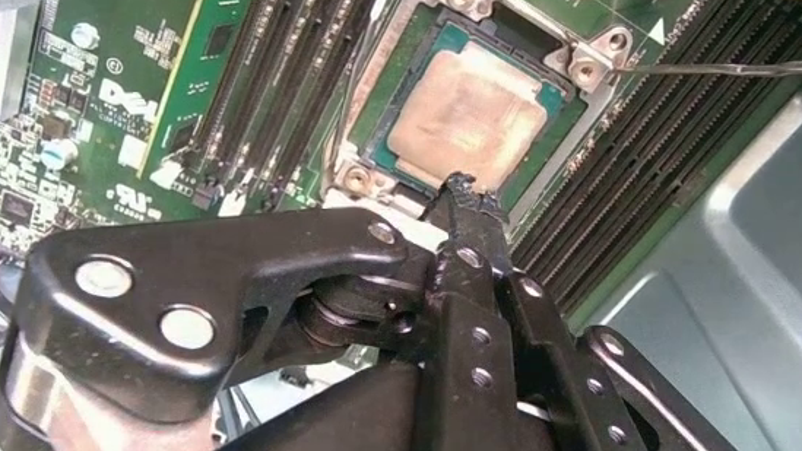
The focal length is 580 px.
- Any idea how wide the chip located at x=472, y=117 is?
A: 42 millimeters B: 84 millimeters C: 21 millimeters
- A: 42 millimeters
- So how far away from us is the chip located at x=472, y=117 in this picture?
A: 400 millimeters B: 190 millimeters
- B: 190 millimeters
